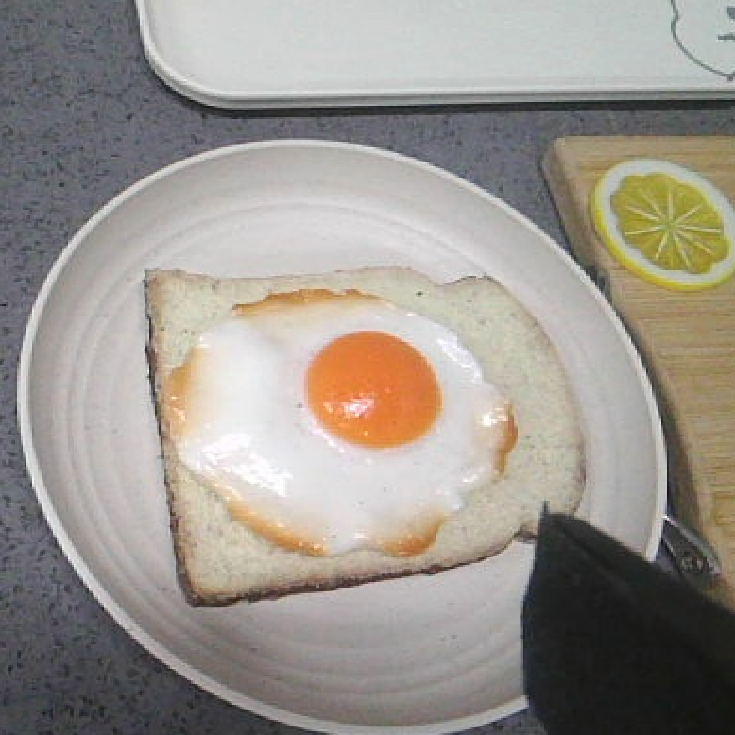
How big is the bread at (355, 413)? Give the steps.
Actual size ≈ 13.5 cm
Endpoints: (161, 441), (566, 383)
Apparent size = sqrt((566 - 161)^2 + (441 - 383)^2) = 409 px
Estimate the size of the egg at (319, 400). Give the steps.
Actual size ≈ 8.9 cm
Endpoints: (233, 313), (441, 522)
Apparent size = sqrt((441 - 233)^2 + (522 - 313)^2) = 295 px
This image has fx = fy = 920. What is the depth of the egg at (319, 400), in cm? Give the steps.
Depth = focal length * actual size / apparent size = 920 * 8.9 / 295 = 27.8 cm
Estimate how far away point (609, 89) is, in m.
0.396
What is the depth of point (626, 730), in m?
0.085
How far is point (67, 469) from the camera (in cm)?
27.0
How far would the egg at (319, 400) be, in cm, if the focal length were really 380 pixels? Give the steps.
Depth = focal length * actual size / apparent size = 380 * 8.9 / 295 = 11.5 cm
